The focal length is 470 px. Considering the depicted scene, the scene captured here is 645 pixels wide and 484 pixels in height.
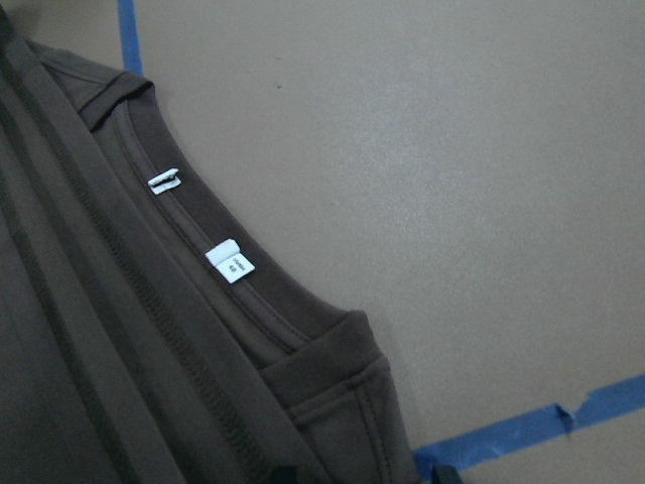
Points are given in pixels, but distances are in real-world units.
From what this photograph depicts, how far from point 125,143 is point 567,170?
0.687ft

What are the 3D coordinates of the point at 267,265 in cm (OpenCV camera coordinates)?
(-2.4, 1.1, 19.5)

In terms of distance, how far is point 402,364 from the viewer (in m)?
0.171

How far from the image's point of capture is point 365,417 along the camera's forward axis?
0.163 metres

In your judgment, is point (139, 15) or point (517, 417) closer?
point (517, 417)

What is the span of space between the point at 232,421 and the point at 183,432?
0.018 m

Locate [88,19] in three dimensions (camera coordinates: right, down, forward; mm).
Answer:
(-147, -137, 289)

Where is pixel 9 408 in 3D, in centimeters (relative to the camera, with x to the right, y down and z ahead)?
(-11.9, 6.4, 17.5)

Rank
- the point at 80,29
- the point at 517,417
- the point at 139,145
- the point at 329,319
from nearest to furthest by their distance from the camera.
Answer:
the point at 517,417
the point at 329,319
the point at 139,145
the point at 80,29

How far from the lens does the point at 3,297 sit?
0.657ft

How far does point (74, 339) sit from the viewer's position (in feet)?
0.611

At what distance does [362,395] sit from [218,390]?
53 mm

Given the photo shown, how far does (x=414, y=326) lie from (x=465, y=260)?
0.114 ft

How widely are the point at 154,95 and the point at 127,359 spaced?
14.4 centimetres

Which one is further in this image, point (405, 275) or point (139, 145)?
point (139, 145)

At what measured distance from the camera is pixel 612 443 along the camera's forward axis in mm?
152

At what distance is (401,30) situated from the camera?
256 millimetres

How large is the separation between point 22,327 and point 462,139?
20.8 centimetres

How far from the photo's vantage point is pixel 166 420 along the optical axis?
0.553ft

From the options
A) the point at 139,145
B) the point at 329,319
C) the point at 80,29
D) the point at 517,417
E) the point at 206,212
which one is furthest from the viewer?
the point at 80,29

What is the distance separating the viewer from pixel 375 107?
0.760 ft

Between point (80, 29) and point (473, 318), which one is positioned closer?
point (473, 318)

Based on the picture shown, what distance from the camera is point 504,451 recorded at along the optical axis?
15.5 cm
